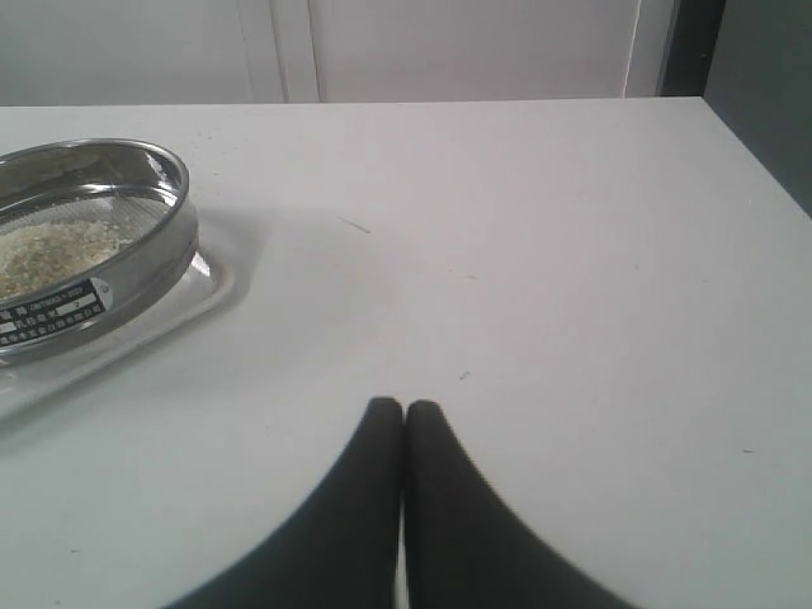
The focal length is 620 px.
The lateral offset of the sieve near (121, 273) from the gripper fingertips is one hundred seventy-one millimetres left.
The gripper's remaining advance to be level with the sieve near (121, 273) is two hundred sixty-four millimetres.
